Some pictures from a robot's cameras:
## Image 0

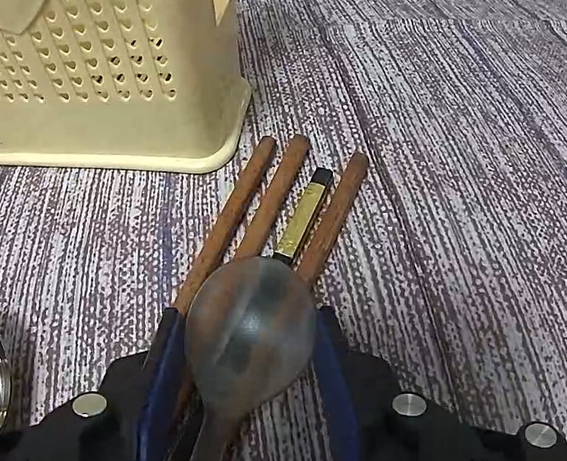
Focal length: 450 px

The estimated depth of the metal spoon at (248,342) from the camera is eleven centimetres.
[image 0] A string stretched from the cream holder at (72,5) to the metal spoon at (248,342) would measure eleven centimetres.
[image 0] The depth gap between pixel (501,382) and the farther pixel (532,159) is five centimetres.
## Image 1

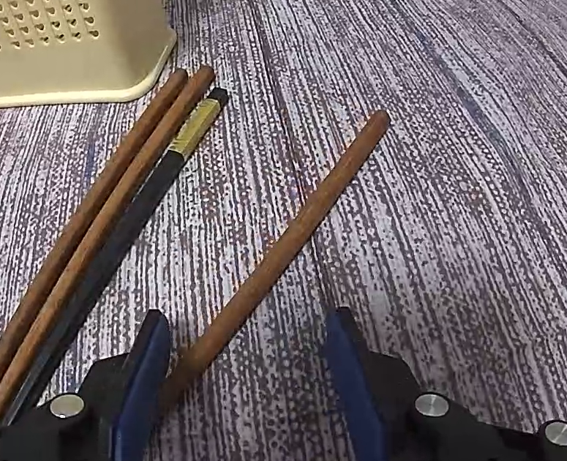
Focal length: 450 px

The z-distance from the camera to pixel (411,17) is twenty-three centimetres.
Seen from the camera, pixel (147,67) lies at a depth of twenty centimetres.
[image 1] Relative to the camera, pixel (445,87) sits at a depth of nineteen centimetres.
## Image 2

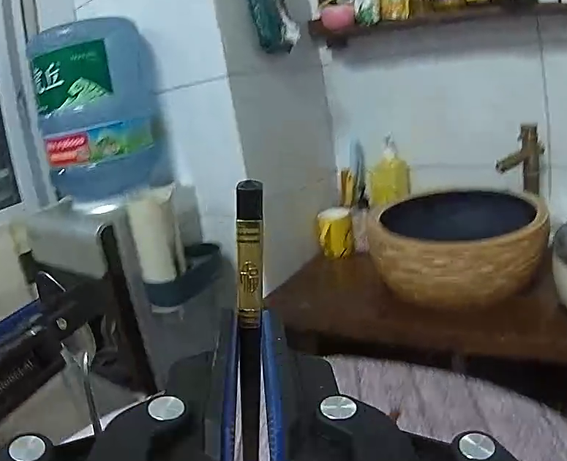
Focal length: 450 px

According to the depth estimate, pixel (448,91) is one hundred two centimetres from the camera.
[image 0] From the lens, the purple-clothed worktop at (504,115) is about nineteen centimetres away.
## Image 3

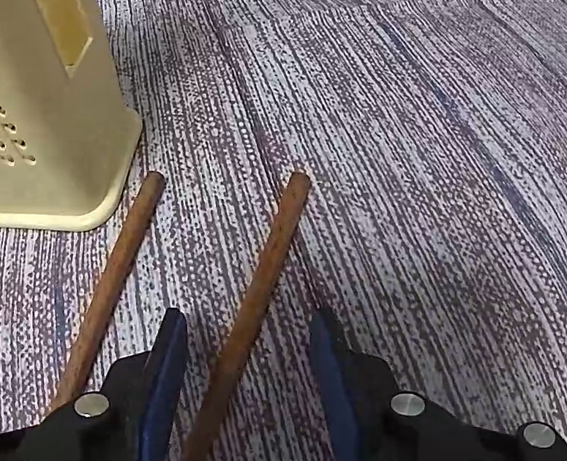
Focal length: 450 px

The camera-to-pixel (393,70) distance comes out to twenty centimetres.
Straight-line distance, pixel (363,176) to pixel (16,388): fourteen centimetres.
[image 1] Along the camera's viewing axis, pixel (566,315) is thirteen centimetres out.
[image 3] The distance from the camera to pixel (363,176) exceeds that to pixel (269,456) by five centimetres.
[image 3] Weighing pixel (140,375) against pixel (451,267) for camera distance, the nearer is pixel (140,375).
